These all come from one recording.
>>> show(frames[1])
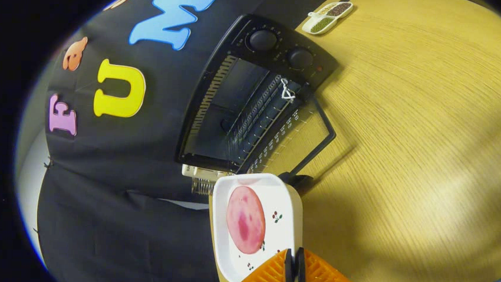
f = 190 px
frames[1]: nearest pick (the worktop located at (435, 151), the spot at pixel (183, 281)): worktop located at (435, 151)
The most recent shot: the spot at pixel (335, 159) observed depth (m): 0.230
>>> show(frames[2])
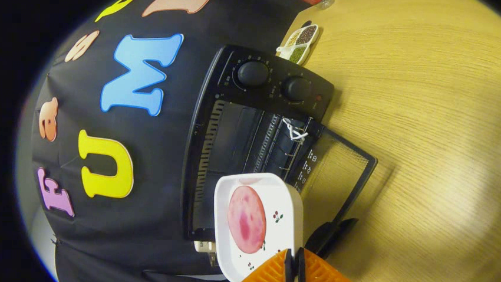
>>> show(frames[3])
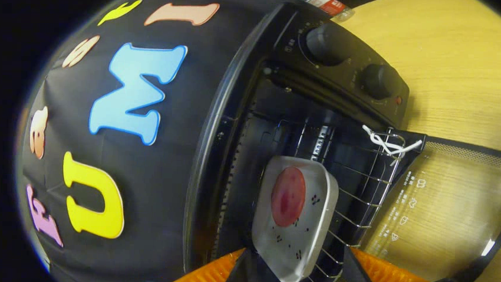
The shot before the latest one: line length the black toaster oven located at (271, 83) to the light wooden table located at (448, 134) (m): 0.203
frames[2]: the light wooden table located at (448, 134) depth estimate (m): 0.107
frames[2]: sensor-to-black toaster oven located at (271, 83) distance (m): 0.227
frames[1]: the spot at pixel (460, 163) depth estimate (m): 0.089
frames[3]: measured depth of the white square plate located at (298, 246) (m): 0.153
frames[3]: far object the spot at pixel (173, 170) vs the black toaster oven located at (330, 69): spot at pixel (173, 170)
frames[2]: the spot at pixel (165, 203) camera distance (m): 0.783
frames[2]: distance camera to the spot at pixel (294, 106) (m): 0.245
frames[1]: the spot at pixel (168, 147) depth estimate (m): 0.958
